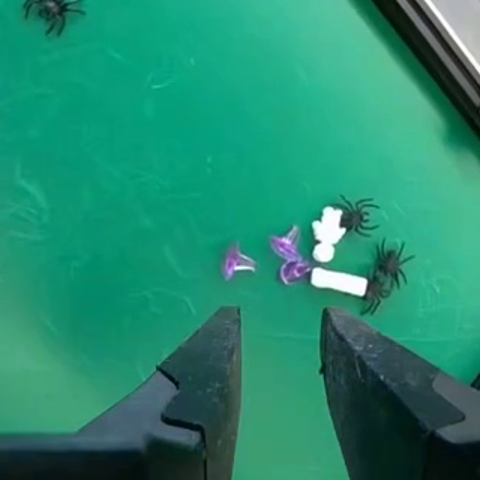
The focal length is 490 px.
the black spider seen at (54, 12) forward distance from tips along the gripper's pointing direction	8.5in
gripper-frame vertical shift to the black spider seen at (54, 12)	Up by 3.4in
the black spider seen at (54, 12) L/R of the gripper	Left
